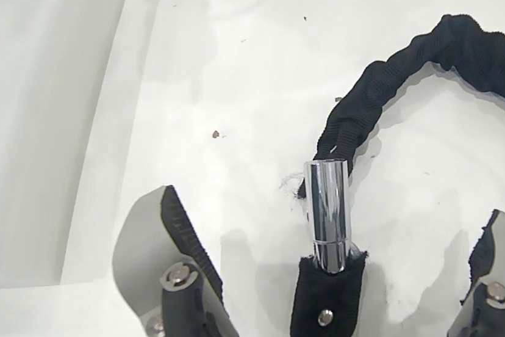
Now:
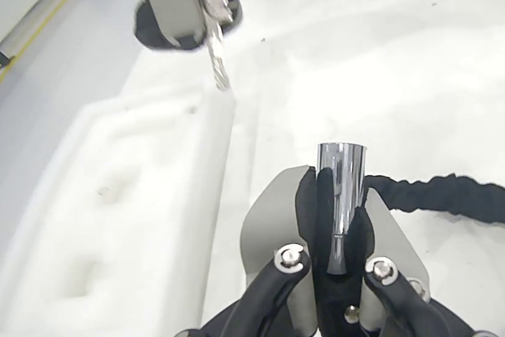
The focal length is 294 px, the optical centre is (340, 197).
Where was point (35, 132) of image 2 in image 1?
out of view
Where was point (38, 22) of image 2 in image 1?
out of view
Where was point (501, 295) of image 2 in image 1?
[465, 215]
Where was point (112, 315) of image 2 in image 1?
out of view
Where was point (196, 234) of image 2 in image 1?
[54, 126]
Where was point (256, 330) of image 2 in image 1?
on the gripper
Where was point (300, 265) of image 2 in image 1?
moved
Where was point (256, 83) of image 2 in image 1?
out of view
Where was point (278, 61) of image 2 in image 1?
out of view
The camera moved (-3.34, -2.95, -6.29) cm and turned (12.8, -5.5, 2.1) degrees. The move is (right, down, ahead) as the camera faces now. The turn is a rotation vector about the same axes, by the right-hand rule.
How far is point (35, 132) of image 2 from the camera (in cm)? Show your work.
Same point in image 1: out of view, so can't triangulate
Estimated depth ≈ 161.5 cm
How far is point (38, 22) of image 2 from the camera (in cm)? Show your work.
Same point in image 1: out of view, so can't triangulate
Estimated depth ≈ 269.1 cm
